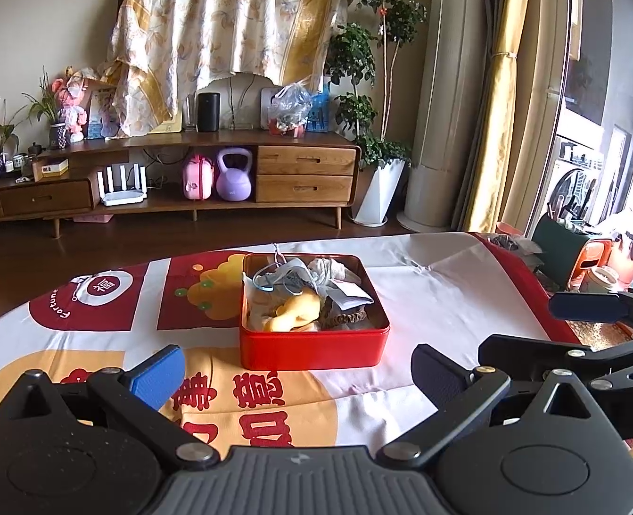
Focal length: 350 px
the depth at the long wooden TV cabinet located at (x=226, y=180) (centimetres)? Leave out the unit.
166.6
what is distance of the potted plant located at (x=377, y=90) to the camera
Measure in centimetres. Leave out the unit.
175.5
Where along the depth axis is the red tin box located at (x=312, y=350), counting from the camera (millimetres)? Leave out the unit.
406
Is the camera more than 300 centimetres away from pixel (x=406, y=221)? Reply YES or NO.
NO.
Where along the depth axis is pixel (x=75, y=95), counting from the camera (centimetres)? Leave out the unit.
139.9
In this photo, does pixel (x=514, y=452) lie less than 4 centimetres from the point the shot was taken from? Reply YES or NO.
NO.
